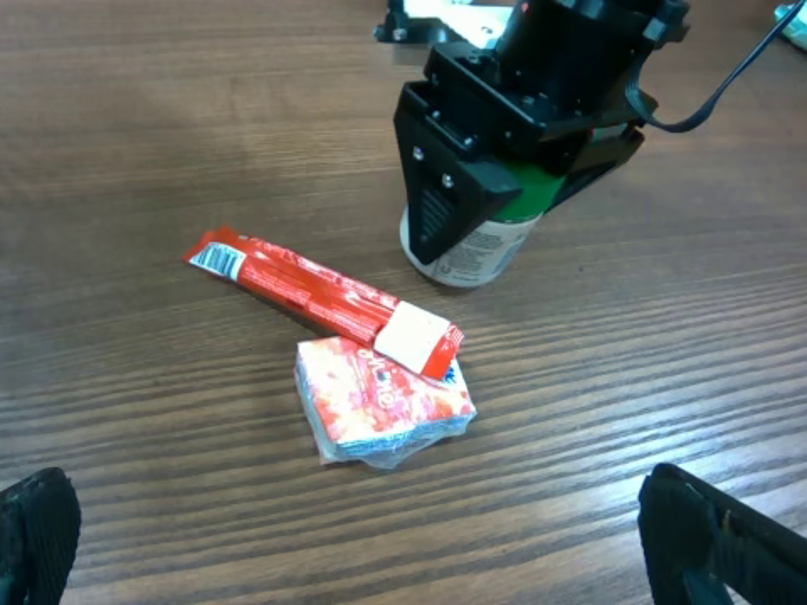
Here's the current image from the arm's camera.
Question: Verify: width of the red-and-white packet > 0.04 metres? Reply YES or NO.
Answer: NO.

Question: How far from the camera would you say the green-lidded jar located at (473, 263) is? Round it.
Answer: 0.29 metres.

